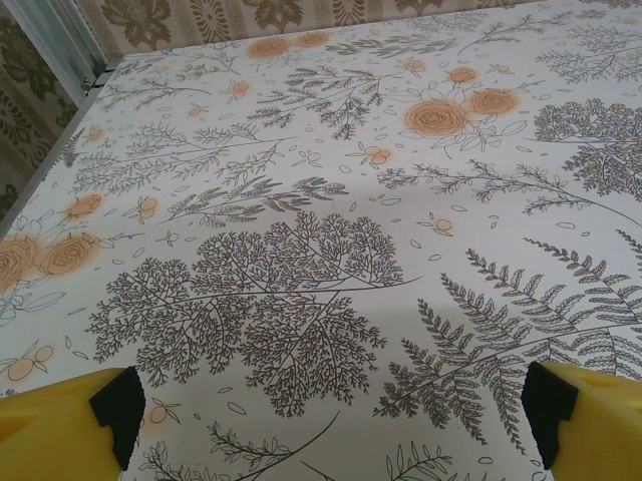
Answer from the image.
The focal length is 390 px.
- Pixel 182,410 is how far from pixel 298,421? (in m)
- Roughly 0.05 m
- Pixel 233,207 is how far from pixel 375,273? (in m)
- Roughly 0.10 m
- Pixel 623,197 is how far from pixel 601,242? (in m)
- Roughly 0.03 m
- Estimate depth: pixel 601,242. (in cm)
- Roughly 19 cm
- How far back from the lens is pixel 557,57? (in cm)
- Roughly 29 cm
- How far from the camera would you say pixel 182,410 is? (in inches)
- Roughly 6 in
